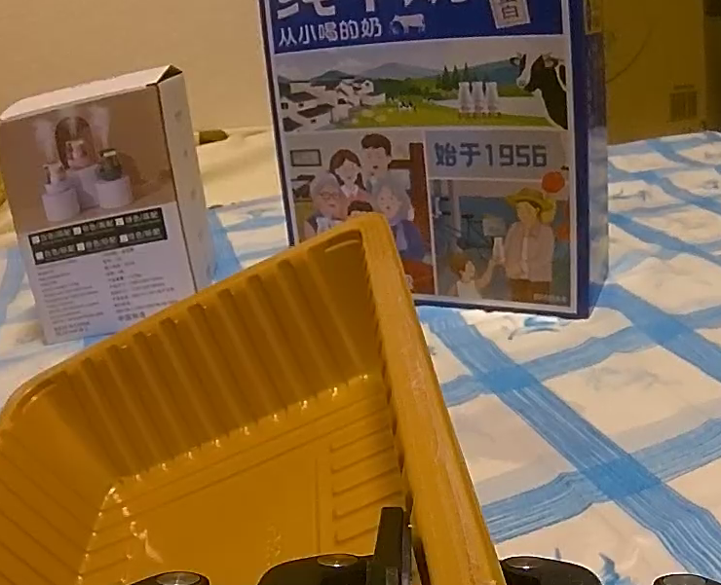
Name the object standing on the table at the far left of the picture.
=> A small cardboard box
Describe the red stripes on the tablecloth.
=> The stripes on the tablecloth are blue, not red.
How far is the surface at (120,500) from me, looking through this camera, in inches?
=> 13.4 inches.
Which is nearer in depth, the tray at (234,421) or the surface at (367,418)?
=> The surface at (367,418).
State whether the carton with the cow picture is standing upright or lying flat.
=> The carton is standing upright.
